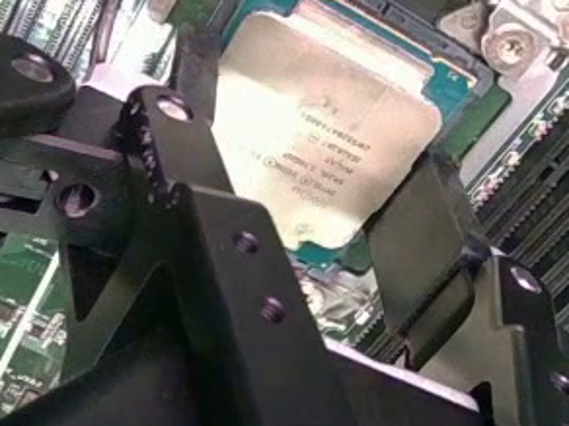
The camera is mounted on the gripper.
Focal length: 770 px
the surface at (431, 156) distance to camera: 15cm
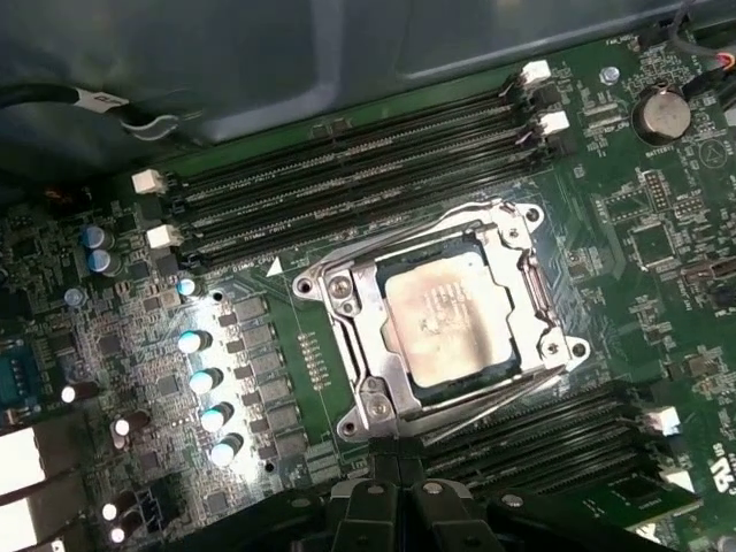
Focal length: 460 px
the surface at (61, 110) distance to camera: 13cm
